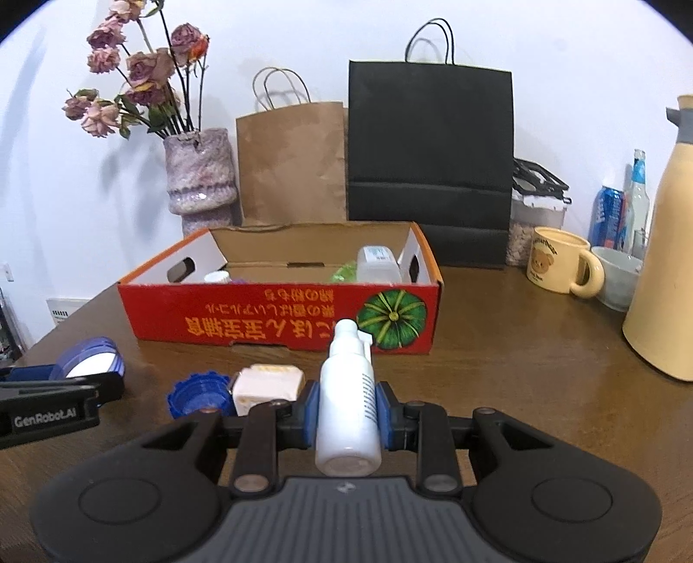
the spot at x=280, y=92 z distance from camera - 0.487 meters
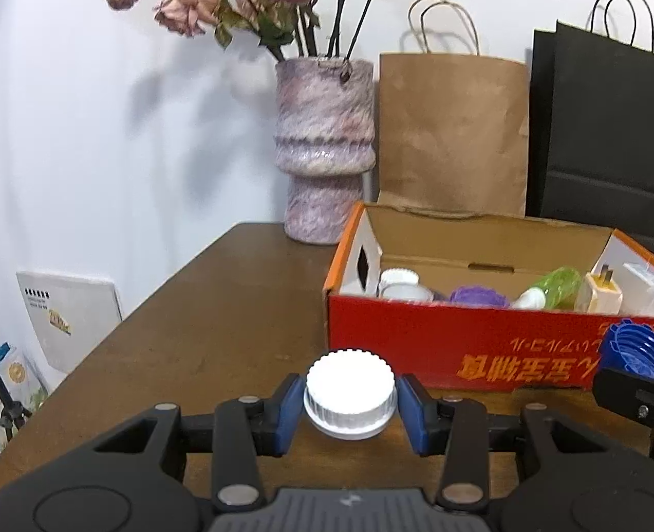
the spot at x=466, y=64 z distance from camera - 0.425 meters
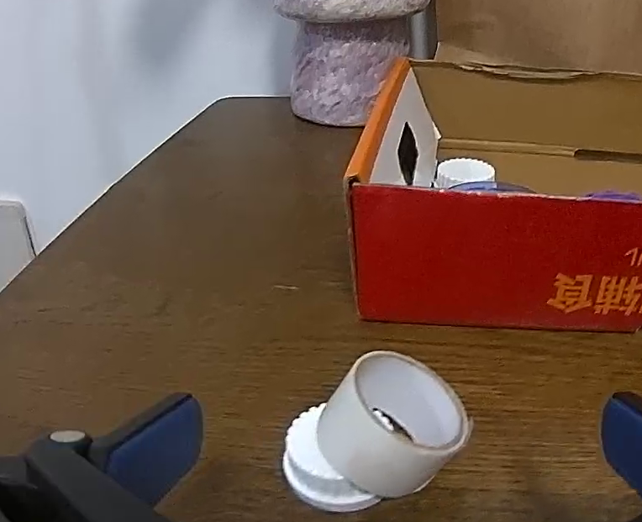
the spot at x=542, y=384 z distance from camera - 0.243 meters
